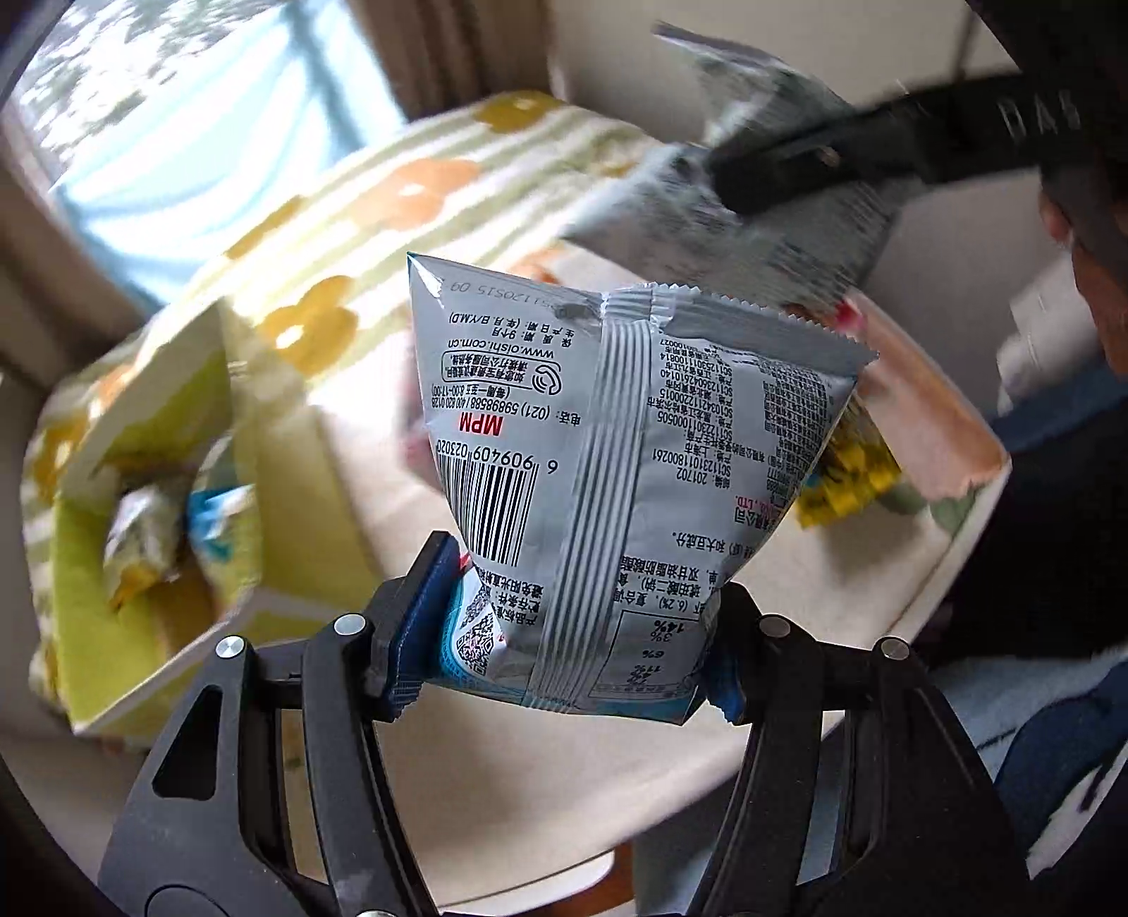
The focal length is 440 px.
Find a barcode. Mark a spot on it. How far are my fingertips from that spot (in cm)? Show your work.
Where the fingertips would meet: at (563, 547), depth ~ 13.1 cm
Barcode: at (489, 508), depth ~ 7.3 cm
Ahead = object depth - fingertip depth = 7.3 - 13.1 = -5.8 cm
Right of the fingertips ~ -1.2 cm
Down from the fingertips ~ -2.2 cm
Straight-line distance = sqrt(ahead**2 + right**2 + down**2) = sqrt((-5.8)**2 + (-1.2)**2 + (-2.2)**2) = 6.3 cm
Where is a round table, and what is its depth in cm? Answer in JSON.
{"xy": [536, 784], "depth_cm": 19.7}
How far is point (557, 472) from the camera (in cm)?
7.2
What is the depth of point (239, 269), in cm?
78.1
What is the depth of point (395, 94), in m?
0.91
